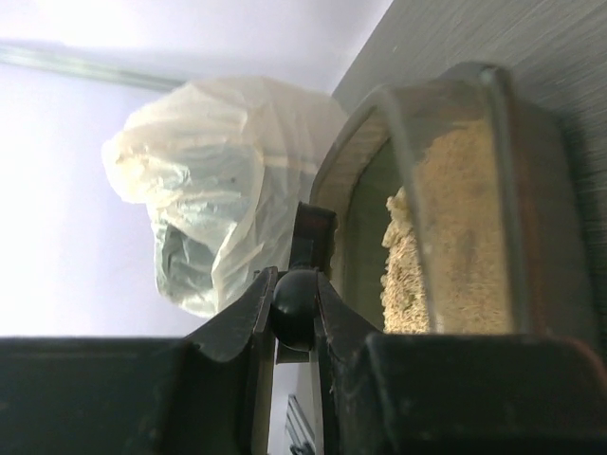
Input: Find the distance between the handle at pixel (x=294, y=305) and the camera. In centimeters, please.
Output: 10.6 cm.
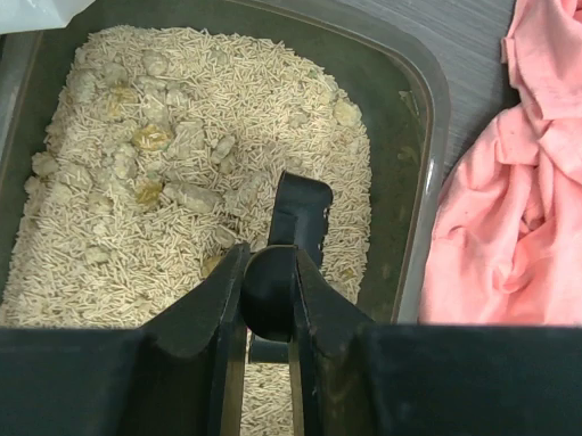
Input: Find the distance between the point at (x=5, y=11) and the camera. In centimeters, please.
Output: 11.2 cm.
